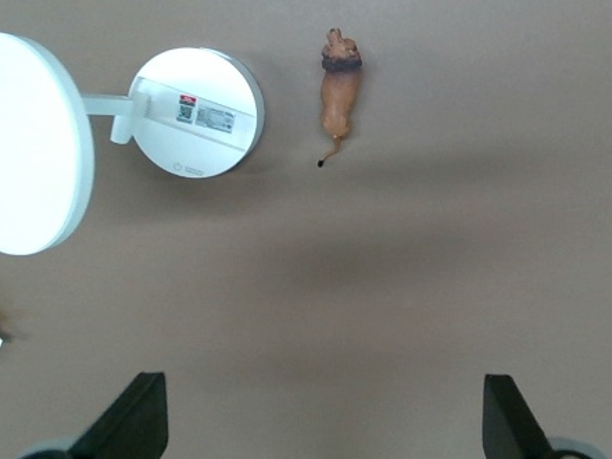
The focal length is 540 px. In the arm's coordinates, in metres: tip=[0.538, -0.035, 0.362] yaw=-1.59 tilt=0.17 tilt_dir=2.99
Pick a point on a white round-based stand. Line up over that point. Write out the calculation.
White round-based stand: at (13, 143)
Where the gripper would land: (358, 149)
Gap right in the picture: about -0.171 m
Gap up in the picture: about 0.055 m
Picture right, in the arm's axes = (cos(yaw), sin(yaw)) = (cos(-1.59), sin(-1.59)) = (-0.019, -1.000)
Picture up, in the arm's axes = (-sin(yaw), cos(yaw)) = (1.000, -0.019)
Move = gap right * picture right + gap up * picture up = -0.171 * (-0.019, -1.000) + 0.055 * (1.000, -0.019) = (0.058, 0.170) m
New position = tip + move = (0.538, -0.035) + (0.058, 0.170) = (0.596, 0.135) m
Length of the move = sqrt(0.058^2 + 0.170^2) = 0.180 m
Lined up to begin with (within 0.02 m)? 0.180 >= 0.02, so no
